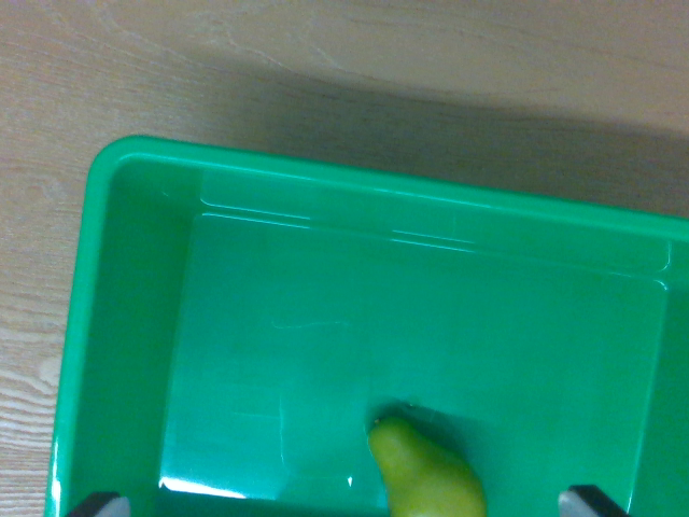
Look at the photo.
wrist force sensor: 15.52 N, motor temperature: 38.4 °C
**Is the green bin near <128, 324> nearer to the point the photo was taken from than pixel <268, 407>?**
Yes.

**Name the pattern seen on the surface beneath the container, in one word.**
grain

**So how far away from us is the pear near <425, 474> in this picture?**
0.427 m.

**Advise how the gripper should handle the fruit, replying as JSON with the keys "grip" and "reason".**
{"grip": "gentle, around the wider end", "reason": "squeezing too hard could bruise or dent it"}

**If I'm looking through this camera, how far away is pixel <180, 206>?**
0.431 m.

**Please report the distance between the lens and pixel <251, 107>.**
0.459 m.

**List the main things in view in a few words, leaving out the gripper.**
pear, green bin, wooden surface

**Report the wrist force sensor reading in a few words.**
15.52 N

